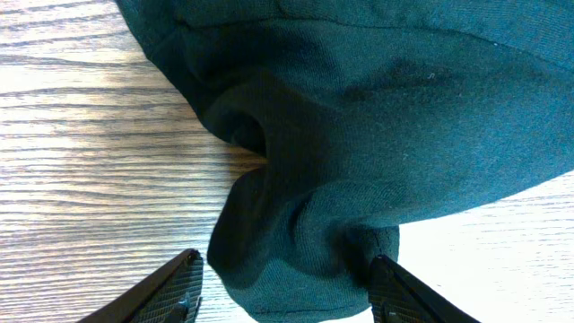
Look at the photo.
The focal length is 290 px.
The separation between the fingertips and the shirt seen at [296, 260] measures 0.5 centimetres.
